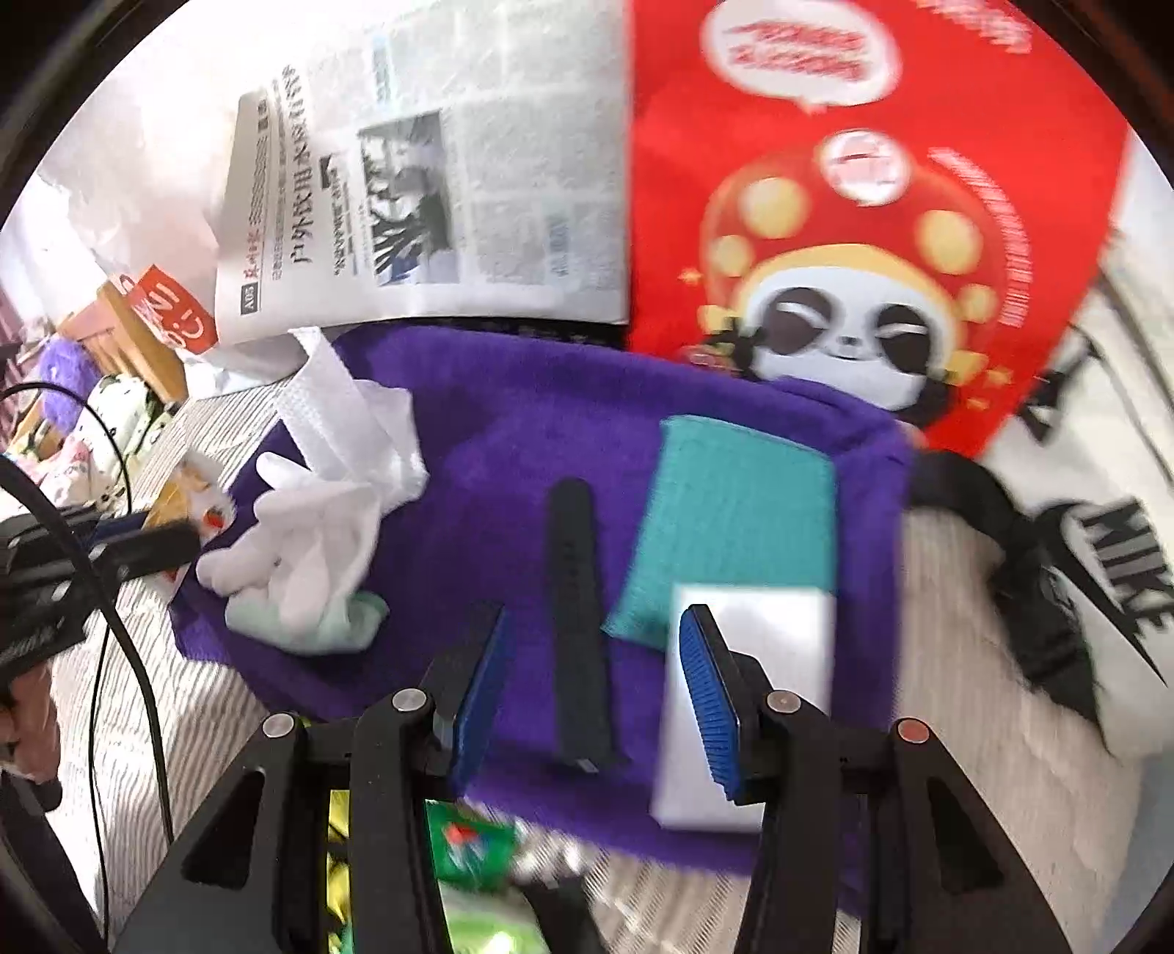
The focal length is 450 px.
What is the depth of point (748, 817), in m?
0.111
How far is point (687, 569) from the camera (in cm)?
17.9
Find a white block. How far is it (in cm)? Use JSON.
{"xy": [779, 638], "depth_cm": 12.9}
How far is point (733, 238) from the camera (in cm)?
17.2
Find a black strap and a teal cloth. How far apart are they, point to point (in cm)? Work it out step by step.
Black strap: pixel (580, 624), depth ≈ 18.2 cm
Teal cloth: pixel (734, 514), depth ≈ 19.1 cm
Gap across the image ≈ 8.1 cm
Depth gap = 19.1 - 18.2 = 0.9 cm
Straight-line distance = sqrt(gap across the image^2 + depth gap^2) = sqrt(8.1^2 + 0.9^2) = 8.1 cm
